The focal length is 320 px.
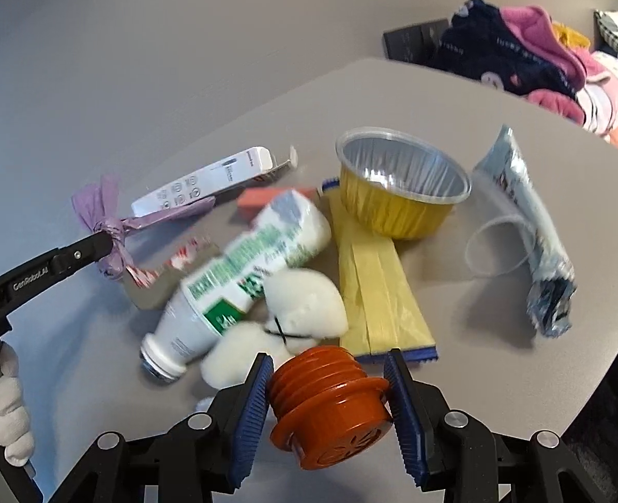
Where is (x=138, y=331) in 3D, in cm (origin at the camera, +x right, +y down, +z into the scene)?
(-13.9, 6.1, 22.5)

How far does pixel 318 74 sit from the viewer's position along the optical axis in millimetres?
457

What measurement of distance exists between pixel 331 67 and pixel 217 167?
30.3 cm

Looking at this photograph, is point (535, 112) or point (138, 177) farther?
point (138, 177)

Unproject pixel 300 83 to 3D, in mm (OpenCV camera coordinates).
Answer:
(-16, -266, 452)

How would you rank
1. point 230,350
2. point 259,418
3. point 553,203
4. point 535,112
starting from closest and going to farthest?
point 259,418
point 230,350
point 553,203
point 535,112

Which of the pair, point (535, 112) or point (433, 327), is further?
point (535, 112)

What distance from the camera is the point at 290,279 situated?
0.15 m

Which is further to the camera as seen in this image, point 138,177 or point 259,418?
point 138,177

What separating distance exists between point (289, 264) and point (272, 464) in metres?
0.11

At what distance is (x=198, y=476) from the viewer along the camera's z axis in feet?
0.18

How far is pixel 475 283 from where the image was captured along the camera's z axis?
0.17 metres

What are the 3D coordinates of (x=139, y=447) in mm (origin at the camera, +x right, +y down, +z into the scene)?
(-48, 51, 65)

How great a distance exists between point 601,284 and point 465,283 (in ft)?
0.31

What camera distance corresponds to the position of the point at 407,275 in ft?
0.60

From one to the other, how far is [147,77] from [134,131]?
78mm

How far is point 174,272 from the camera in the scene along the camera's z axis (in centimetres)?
18.3

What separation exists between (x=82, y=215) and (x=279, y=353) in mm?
224

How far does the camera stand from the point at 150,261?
27.7 centimetres

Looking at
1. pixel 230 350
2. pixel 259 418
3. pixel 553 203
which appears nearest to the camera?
pixel 259 418

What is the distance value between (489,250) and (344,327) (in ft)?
0.35

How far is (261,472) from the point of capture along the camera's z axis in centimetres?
13.4

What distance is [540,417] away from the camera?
10.7cm
